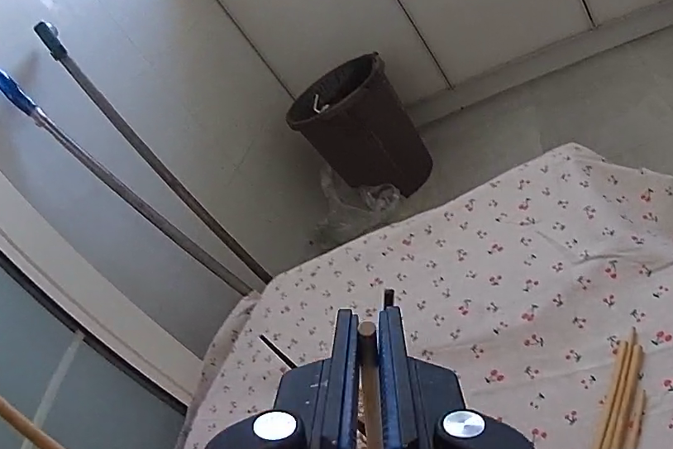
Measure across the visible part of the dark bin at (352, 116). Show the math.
Real size ~ 21.2 cm
Edge pixels: (323, 156), (407, 114)
Size in the image = sqrt((407 - 323)**2 + (156 - 114)**2) = 94 px
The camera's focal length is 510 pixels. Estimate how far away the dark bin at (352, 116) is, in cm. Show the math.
Distance = focal length * real size / size in the image = 510 * 21.2 / 94 = 115.0 cm
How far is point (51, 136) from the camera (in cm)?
70.3
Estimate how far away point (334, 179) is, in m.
1.220
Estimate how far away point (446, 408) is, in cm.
8.7
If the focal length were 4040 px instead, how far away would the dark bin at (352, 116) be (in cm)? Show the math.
Distance = focal length * real size / size in the image = 4040 * 21.2 / 94 = 911.1 cm
